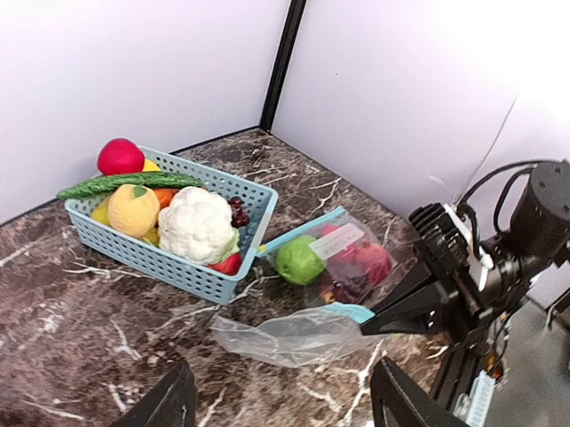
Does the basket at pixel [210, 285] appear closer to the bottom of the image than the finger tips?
no
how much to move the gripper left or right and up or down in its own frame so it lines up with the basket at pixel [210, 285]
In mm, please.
left by 94 mm, down by 160 mm
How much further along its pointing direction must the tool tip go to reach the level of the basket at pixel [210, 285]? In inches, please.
10.3 in
